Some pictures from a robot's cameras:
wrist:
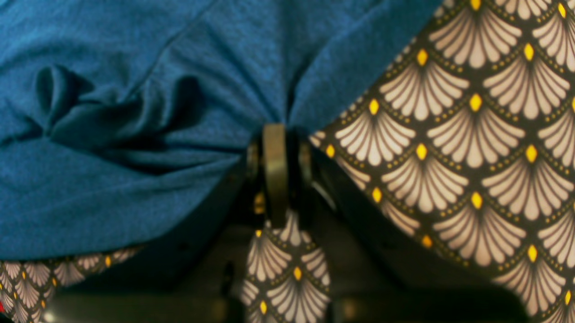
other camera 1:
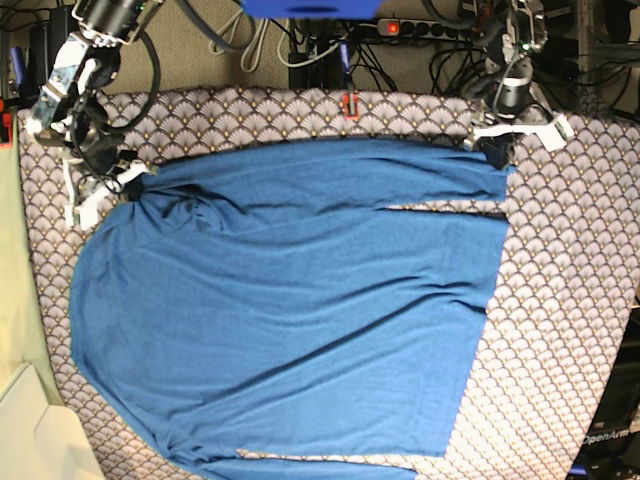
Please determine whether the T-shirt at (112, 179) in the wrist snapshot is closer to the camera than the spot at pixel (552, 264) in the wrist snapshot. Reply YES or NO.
NO.
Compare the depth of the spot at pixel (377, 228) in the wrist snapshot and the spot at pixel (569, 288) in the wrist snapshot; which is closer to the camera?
The spot at pixel (377, 228) in the wrist snapshot.
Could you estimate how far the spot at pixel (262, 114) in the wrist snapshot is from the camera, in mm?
111 mm.
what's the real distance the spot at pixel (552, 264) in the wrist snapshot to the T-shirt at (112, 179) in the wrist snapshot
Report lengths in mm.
206 mm.
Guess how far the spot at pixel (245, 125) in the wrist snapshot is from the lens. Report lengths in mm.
114 mm.
